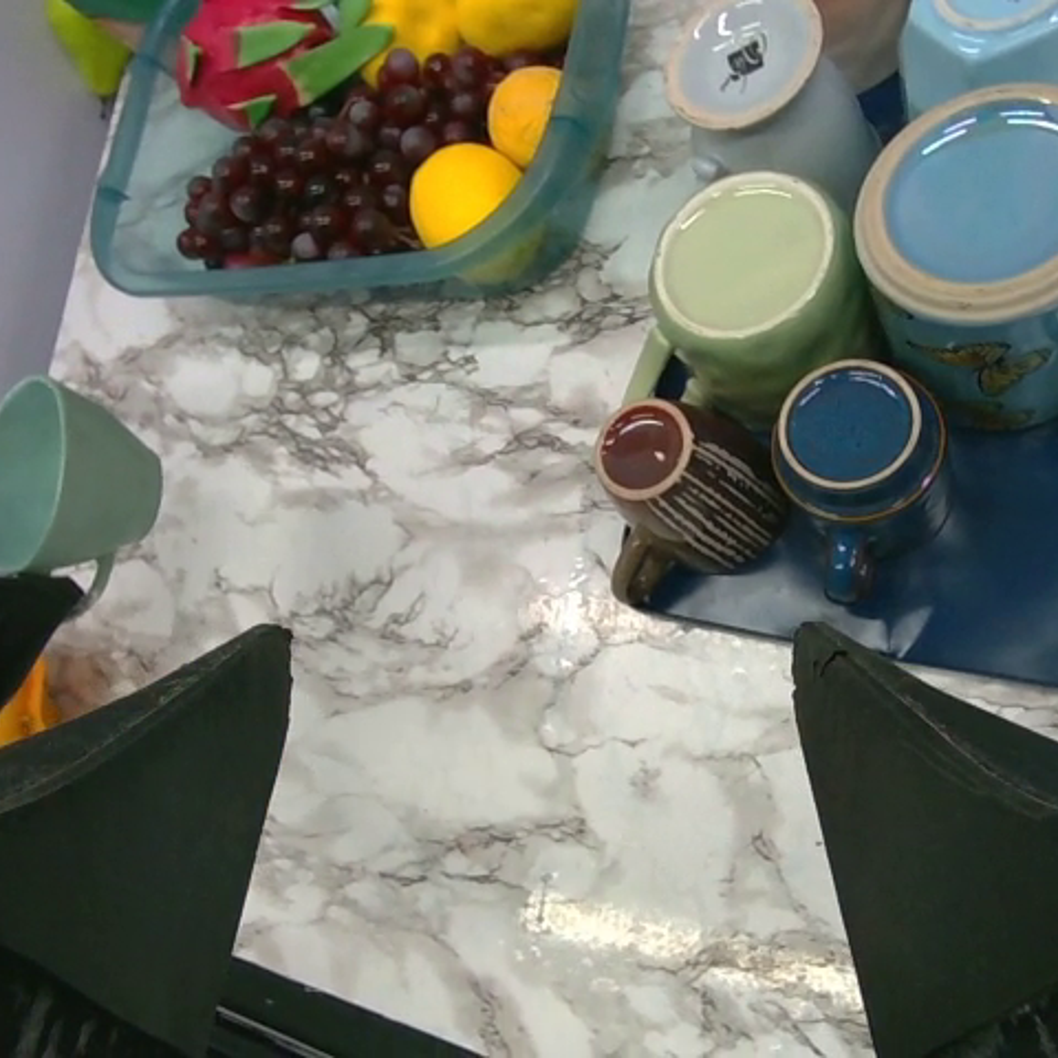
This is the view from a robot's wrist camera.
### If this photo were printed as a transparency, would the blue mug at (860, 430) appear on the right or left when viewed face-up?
right

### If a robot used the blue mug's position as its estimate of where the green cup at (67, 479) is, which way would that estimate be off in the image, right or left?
right

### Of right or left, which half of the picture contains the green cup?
left

